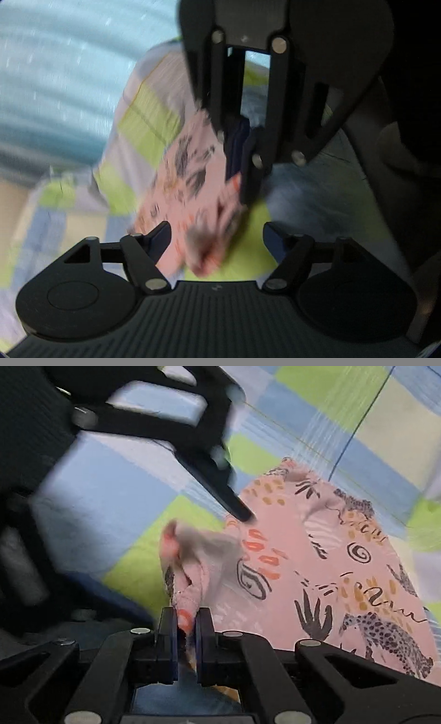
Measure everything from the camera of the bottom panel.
The camera is separated from pixel (355, 463) by 24 inches.
Looking at pixel (387, 383) and pixel (35, 381), the one further back is pixel (387, 383).
Between the checked bedsheet at (358, 372) and pixel (27, 451), the one that comes first in depth is pixel (27, 451).
In camera coordinates, pixel (398, 437) has a depth of 23 inches.
The camera is separated from pixel (431, 529) by 22 inches.
